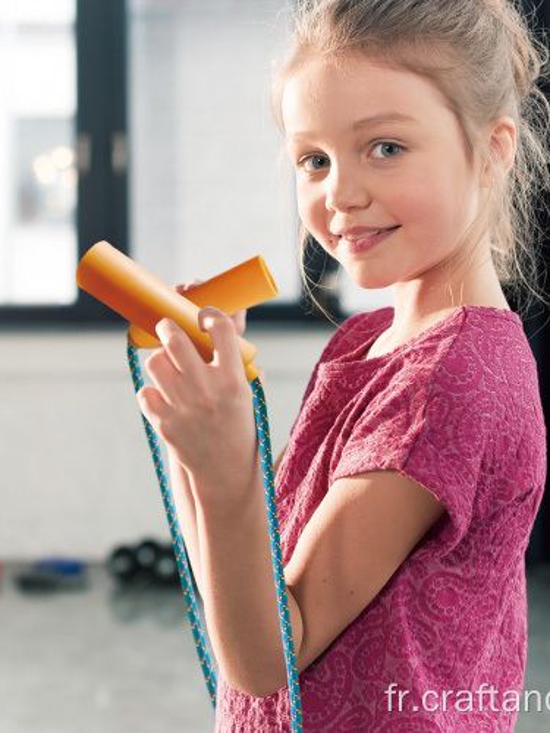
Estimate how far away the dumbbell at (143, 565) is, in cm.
295.3
